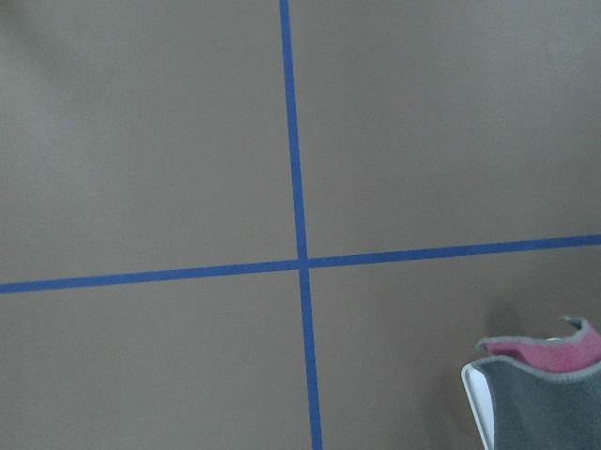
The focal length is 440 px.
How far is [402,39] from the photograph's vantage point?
1.564 feet

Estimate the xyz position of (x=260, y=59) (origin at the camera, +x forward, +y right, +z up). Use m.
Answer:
(0.480, -0.044, 0.185)

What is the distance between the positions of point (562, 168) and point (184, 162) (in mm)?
395

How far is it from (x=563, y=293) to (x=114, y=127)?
497mm

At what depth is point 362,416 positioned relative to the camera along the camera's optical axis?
16.56 inches

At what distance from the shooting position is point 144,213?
45.8 centimetres

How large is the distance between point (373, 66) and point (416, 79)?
0.049 m

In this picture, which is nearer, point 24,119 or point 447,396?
point 447,396

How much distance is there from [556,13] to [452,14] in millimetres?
113

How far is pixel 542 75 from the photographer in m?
0.465

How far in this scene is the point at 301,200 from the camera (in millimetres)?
455

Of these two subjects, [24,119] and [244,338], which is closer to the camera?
[244,338]

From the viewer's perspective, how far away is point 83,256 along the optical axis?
0.454m

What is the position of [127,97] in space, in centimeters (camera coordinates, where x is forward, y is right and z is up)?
(47.9, -19.0, 14.4)

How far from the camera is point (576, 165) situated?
44.9 centimetres

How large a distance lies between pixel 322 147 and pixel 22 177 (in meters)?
0.325

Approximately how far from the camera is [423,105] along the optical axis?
18.31 inches

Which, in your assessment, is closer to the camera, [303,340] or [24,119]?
[303,340]

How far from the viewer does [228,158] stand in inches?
18.27

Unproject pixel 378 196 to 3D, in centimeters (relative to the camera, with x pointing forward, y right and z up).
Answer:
(45.2, 8.1, 3.2)

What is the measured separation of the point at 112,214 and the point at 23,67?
8.07 inches
